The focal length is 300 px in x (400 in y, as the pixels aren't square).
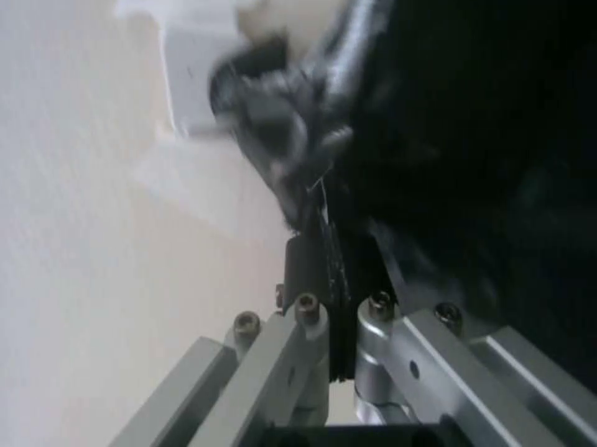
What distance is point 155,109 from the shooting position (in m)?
0.185

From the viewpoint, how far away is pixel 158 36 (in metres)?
0.167

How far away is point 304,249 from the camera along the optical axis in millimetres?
122

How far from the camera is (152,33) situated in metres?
0.168

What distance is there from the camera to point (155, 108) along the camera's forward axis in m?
0.184

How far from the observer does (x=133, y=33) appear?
0.558ft
